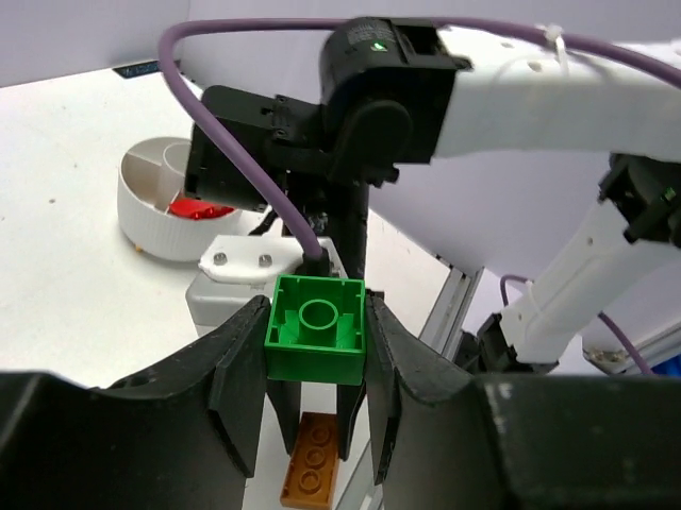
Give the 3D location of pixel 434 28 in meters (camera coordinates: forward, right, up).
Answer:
(0.232, 0.057, 0.130)

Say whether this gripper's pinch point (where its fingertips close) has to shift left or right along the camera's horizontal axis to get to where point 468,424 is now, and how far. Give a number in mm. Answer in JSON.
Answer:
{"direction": "right", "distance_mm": 19}

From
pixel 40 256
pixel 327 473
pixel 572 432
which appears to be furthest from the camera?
pixel 40 256

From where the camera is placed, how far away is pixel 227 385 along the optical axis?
8.2cm

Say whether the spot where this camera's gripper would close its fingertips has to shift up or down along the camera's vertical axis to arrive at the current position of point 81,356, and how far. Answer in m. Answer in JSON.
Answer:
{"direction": "down", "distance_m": 0.080}

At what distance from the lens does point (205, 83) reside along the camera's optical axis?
0.870 meters

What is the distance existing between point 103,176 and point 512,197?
0.629 m

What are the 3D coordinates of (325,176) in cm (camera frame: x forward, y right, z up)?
(25.9, -0.5, 5.1)

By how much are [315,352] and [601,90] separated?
8.63 inches

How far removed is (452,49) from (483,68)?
0.82 inches

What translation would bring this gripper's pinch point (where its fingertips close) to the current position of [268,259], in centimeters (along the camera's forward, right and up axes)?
(2.5, -2.1, 1.6)

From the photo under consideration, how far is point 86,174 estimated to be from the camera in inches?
21.94

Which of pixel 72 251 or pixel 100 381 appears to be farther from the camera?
pixel 72 251

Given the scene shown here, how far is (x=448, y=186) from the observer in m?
0.738

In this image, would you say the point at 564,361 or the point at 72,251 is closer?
the point at 72,251

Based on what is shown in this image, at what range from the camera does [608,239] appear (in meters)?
0.342

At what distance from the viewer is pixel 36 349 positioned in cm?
39.9

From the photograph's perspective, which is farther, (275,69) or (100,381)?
(275,69)

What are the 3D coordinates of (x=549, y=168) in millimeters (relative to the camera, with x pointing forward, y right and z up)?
(650, 340, 142)

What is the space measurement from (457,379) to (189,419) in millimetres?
46

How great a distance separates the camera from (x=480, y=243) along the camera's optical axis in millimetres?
766

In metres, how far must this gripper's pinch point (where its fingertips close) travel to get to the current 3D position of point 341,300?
0.009

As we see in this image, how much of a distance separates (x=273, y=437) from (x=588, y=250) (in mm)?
355

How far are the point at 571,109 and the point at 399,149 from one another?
0.343ft

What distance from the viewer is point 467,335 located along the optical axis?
643mm

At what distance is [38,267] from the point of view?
45.1cm

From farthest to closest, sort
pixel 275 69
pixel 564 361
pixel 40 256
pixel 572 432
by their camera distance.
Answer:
pixel 275 69
pixel 564 361
pixel 40 256
pixel 572 432
